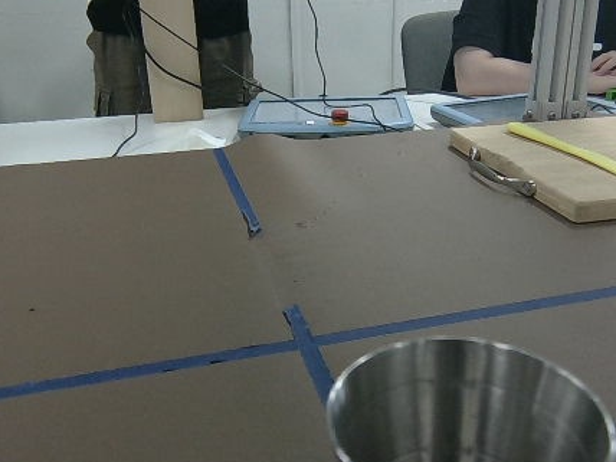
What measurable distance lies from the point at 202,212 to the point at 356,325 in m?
0.217

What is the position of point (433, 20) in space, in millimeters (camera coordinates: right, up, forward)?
(365, 609, 1928)

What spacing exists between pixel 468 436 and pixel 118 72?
5.144 feet

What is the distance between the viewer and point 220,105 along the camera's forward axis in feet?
5.391

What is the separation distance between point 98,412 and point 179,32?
1.043 m

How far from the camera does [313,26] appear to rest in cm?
258.7

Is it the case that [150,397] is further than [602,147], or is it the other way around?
[602,147]

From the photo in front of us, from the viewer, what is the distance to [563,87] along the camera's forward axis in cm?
75.1

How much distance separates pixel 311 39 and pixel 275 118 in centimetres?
154.6

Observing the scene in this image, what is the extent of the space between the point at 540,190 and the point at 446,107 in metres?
0.702

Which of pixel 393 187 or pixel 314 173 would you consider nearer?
pixel 393 187

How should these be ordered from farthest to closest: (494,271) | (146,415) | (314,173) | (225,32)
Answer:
1. (225,32)
2. (314,173)
3. (494,271)
4. (146,415)

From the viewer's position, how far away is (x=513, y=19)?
4.791 feet

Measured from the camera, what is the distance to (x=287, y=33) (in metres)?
2.572

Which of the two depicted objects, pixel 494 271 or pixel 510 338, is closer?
pixel 510 338

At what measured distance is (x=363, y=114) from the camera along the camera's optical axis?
1168mm

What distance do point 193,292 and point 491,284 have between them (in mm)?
183

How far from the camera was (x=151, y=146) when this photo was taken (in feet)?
3.706

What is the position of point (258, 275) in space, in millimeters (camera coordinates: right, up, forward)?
(-32, -29, 431)

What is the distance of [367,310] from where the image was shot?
384 millimetres

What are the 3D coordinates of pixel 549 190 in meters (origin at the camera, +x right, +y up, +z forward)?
(0.190, 0.032, 0.519)

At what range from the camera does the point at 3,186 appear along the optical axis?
621 millimetres

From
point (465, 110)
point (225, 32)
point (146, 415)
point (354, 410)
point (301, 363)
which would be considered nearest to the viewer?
point (354, 410)
